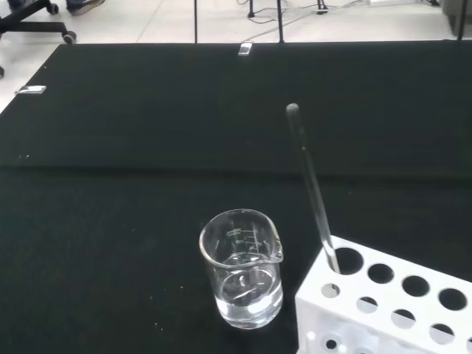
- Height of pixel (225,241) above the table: 6.7 centimeters
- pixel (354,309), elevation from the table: 8.8 centimeters
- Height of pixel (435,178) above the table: 0.0 centimeters
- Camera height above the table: 44.1 centimeters
